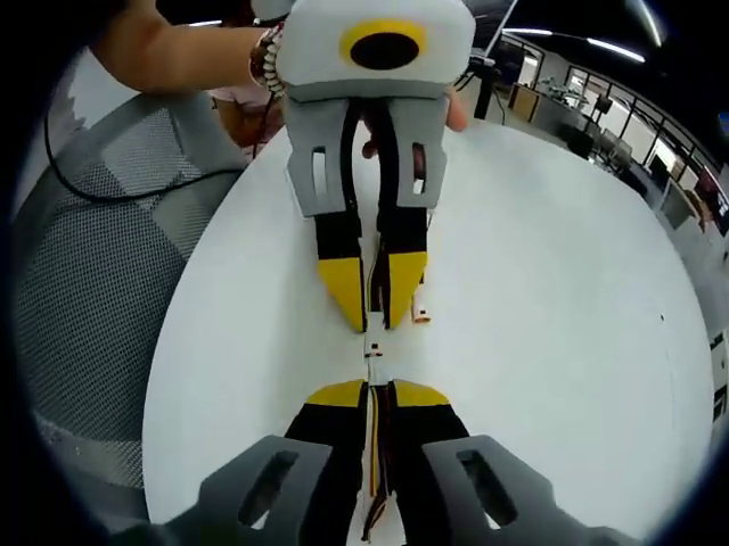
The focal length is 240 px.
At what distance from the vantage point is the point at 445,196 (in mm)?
229

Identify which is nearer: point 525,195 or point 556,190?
point 525,195

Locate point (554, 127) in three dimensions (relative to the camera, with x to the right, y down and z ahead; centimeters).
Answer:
(326.5, -269.7, 277.8)

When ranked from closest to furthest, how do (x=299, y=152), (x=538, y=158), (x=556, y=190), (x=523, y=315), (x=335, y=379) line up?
(x=299, y=152) < (x=335, y=379) < (x=523, y=315) < (x=556, y=190) < (x=538, y=158)

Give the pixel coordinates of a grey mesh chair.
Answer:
(80, 284)

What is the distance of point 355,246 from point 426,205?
41mm

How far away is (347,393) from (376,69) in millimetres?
134

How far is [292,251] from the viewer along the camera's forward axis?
179 mm

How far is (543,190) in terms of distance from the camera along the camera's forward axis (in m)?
0.266

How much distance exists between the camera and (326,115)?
0.314ft

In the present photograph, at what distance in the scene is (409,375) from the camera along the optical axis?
0.130 meters

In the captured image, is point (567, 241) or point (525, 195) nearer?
point (567, 241)

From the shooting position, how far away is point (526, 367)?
0.131 meters

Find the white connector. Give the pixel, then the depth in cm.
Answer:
(373, 342), 14.1 cm

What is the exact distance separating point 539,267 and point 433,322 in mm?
122

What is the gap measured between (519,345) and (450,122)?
0.149 m

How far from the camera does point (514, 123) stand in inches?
110.64

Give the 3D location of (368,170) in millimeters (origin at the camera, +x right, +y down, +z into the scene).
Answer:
(-5, -120, 251)

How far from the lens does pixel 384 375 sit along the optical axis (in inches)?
5.05
